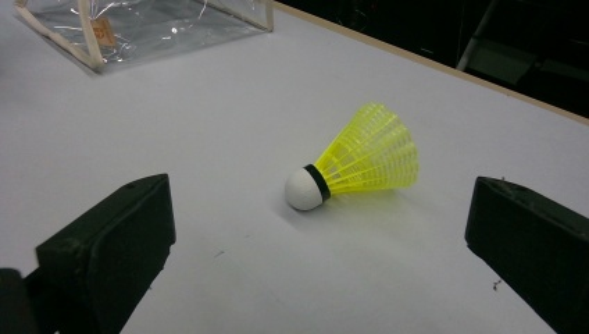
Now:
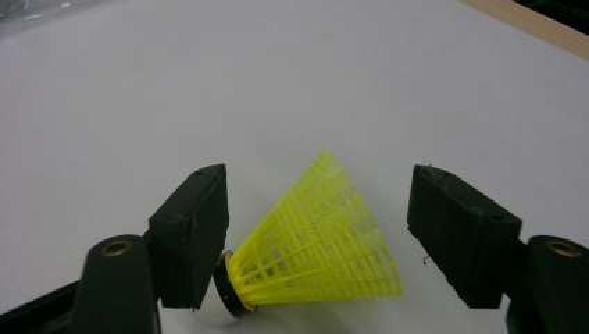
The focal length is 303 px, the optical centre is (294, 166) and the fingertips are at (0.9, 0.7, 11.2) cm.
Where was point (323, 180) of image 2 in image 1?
[375, 117]
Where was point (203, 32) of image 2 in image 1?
[252, 72]
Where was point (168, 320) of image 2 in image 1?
[263, 209]
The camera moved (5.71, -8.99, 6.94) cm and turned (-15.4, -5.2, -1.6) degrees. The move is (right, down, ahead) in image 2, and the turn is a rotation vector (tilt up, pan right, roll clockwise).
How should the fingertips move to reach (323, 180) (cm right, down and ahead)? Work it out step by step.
Match in image 1: (375, 117)
Lens distortion: small
With the camera's turn undone = (375, 117) rotated by (15.4, 5.2, 1.6) degrees = (417, 27)
Parallax in y = 27 − 180 = -153 px
Pixels from centre = 27 − 166 = -139 px
Depth = (focal length × move down − pixels from centre × move ahead) / parallax = (303 × (-8.99) − (-139) × 6.94) / (-153) = (-2723.97 − (-964.66)) / (-153) = -1759.31 / (-153) = 11.5 cm
Right of the camera = (x − centre x) × depth / focal length = (323 − 294) × 11.5 / 303 = 1.1 cm
Down from the camera = (y − centre y) × depth / focal length = (180 − 166) × 11.5 / 303 = 0.5 cm
From the fingertips = (right, down, depth) − fingertips = (1.1, 0.5, 11.5) − (0.9, 0.7, 11.2) = (0.2, -0.2, 0.3) cm
Between the fingers? yes
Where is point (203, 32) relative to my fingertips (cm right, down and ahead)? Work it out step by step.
Match in image 1: (252, 72)
Lens distortion: small
With the camera's turn undone = (252, 72) rotated by (15.4, 5.2, 1.6) degrees = (280, -28)
Parallax in x = 280 − 203 = 77 px
Pixels from centre = 280 − 294 = -14 px
Depth = (focal length × move right − pixels from centre × move ahead) / parallax = (303 × 5.71 − (-14) × 6.94) / 77 = (1730.13 − (-97.16)) / 77 = 1827.29 / 77 = 23.7 cm
Right of the camera = (x − centre x) × depth / focal length = (203 − 294) × 23.7 / 303 = -7.1 cm
Down from the camera = (y − centre y) × depth / focal length = (32 − 166) × 23.7 / 303 = -10.5 cm
From the fingertips = (right, down, depth) − fingertips = (-7.1, -10.5, 23.7) − (0.9, 0.7, 11.2) = (-8.0, -11.2, 12.5) cm
Between the fingers? no
